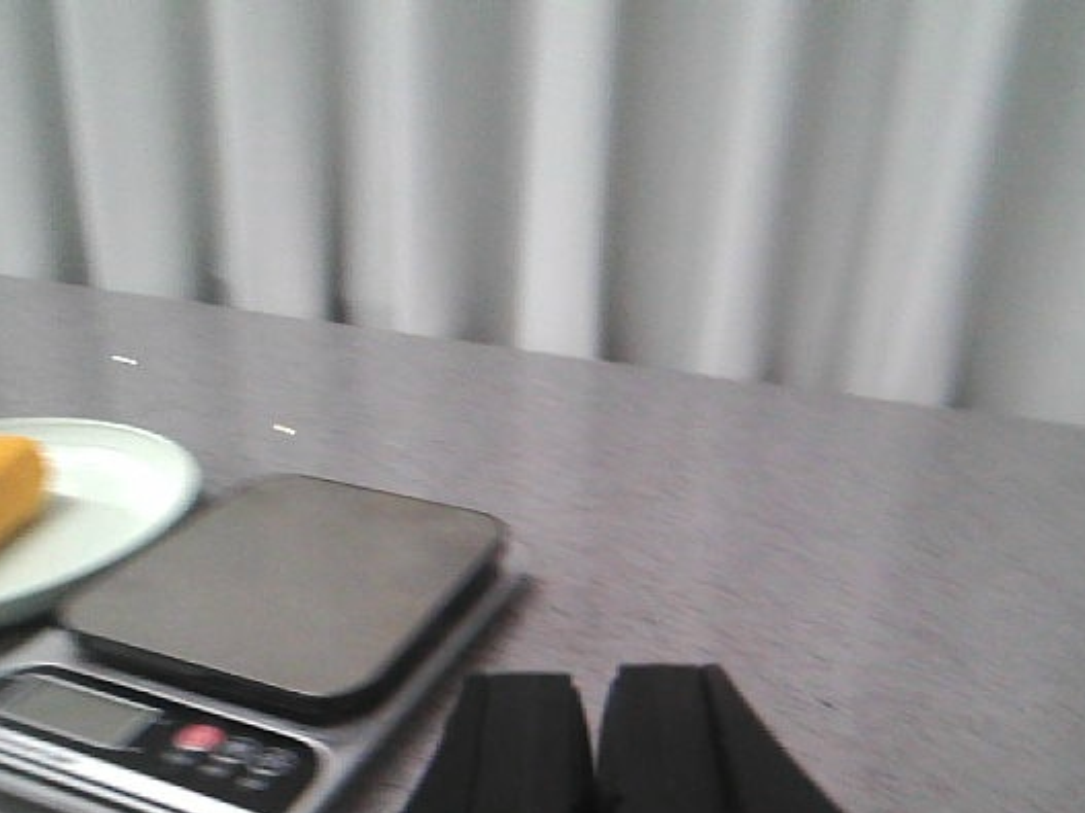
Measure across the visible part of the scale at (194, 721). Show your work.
Real span ≈ 19.7 cm
Edge pixels: (70, 812), (443, 504)
Span in pixels = √((443 − 70)² + (812 − 504)²) = 484 px
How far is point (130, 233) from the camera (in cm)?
87.1
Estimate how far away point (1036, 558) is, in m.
0.516
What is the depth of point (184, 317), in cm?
82.3
